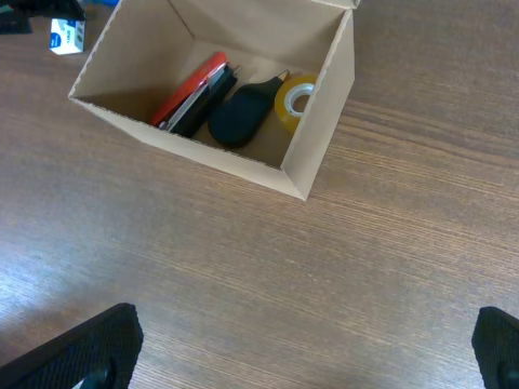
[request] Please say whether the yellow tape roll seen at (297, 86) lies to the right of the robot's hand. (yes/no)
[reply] no
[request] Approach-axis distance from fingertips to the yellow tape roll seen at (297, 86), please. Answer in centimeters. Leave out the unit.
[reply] 28.1
